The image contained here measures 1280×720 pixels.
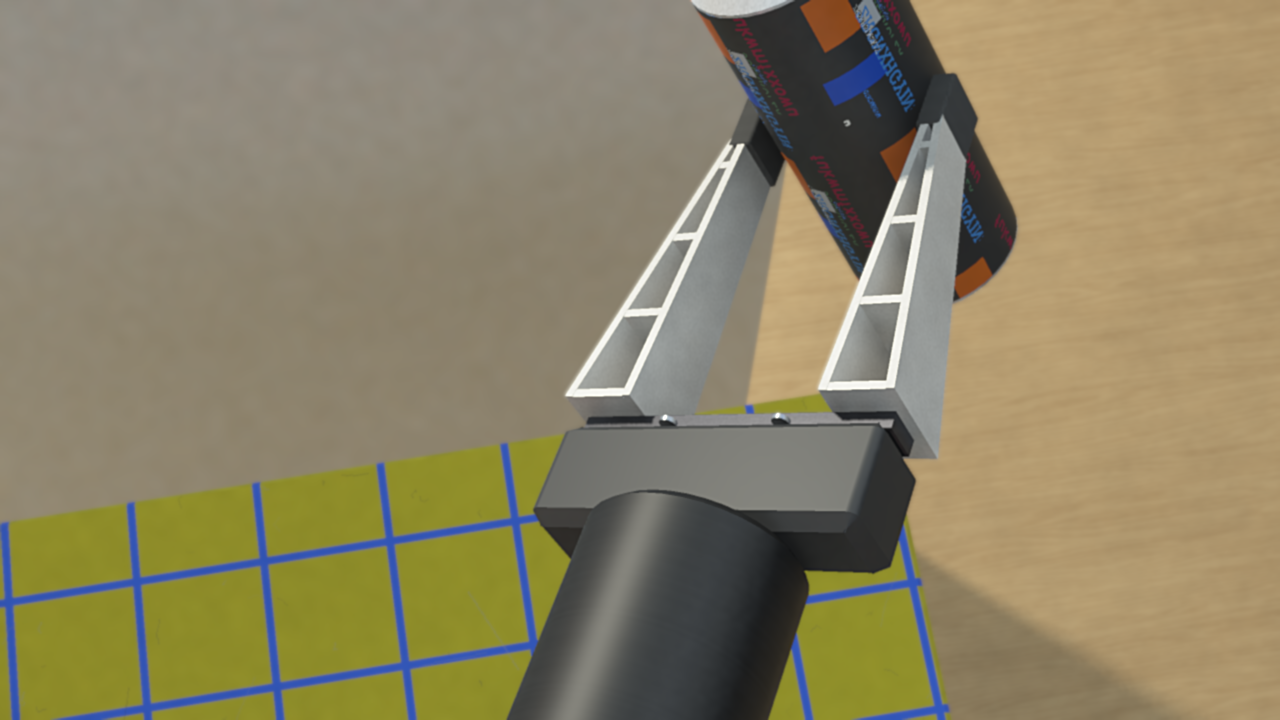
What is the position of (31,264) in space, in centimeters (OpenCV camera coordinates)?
(-33.4, -5.2, 106.3)

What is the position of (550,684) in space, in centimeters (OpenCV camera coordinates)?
(-2.0, 7.4, 44.4)

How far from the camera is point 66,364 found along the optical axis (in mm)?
1211

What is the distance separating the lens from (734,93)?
3.302 ft

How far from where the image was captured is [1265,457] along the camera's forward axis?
168.8 centimetres

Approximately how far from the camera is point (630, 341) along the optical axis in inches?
21.35

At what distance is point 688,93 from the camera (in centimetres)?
99.8

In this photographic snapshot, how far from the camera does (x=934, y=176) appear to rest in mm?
522

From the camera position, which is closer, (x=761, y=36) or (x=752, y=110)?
(x=761, y=36)

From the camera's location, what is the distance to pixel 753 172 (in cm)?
57.3

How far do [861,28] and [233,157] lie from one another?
531mm

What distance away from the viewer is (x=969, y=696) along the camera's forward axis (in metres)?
1.62

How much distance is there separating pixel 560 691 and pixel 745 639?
4.5 centimetres

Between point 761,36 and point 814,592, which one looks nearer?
point 761,36

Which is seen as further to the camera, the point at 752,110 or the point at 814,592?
the point at 814,592

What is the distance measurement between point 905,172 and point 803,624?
33.4 centimetres

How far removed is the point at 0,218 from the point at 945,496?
0.92 m

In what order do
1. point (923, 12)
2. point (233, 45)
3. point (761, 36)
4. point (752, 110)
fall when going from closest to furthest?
point (761, 36)
point (752, 110)
point (233, 45)
point (923, 12)

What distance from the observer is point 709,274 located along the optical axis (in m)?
0.55

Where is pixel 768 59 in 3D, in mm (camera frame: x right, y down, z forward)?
(35, -82, 526)

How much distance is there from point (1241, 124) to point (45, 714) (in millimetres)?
1323

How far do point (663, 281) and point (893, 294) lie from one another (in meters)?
0.07

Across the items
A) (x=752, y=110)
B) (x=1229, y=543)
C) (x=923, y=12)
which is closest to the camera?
(x=752, y=110)
